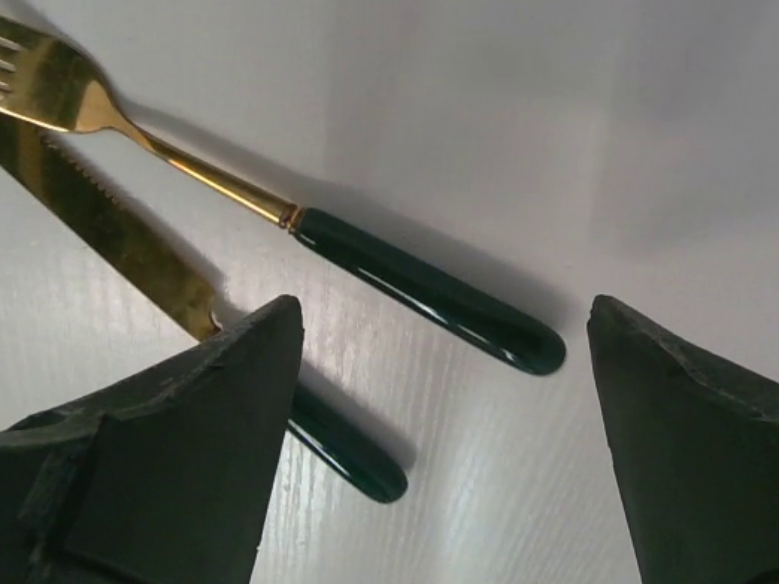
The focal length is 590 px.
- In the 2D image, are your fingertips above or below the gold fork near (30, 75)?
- The fingertips appear below the gold fork near (30, 75) in the 2D image.
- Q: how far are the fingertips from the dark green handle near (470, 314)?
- Looks like 13 mm.
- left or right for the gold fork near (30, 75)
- From what I can see, left.
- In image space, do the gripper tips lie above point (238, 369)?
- Yes.
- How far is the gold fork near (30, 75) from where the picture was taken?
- Around 135 mm.
